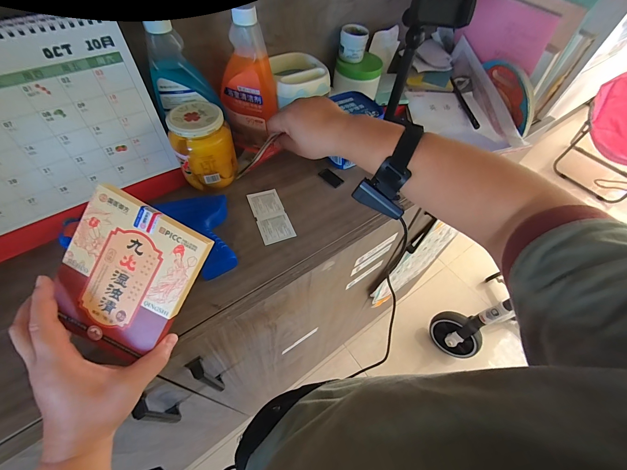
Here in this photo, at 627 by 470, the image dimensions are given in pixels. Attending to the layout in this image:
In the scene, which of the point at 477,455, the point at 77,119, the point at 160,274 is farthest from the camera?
the point at 77,119

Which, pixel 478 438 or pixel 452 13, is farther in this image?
pixel 452 13

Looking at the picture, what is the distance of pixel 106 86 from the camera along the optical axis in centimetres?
33.5

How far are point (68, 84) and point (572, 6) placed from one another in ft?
2.383

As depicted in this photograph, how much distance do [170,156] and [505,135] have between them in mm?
623

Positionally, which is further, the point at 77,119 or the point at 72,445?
the point at 77,119

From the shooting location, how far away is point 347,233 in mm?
435

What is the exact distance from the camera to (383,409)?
227 millimetres

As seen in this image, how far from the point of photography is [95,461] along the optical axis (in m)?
0.247

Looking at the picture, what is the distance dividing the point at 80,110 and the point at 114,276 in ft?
0.690

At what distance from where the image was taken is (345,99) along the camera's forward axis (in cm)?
47.7

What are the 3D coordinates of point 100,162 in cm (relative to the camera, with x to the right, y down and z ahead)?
(-27.8, -9.4, 37.4)

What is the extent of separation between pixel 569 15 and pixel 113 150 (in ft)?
2.389

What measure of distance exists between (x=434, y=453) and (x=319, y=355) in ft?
2.952

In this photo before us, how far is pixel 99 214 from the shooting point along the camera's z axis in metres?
0.266

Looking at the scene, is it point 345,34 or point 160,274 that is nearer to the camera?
point 160,274

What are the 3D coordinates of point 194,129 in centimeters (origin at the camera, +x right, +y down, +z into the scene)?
(-15.4, -13.6, 37.0)

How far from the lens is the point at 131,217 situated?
266 millimetres

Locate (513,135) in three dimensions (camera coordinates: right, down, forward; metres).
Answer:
(0.399, -0.198, 0.571)

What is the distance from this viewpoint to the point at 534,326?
234mm

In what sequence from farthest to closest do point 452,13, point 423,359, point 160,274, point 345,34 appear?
point 423,359 > point 345,34 > point 452,13 > point 160,274

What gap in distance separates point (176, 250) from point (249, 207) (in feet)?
0.625

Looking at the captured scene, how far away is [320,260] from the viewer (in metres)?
0.408
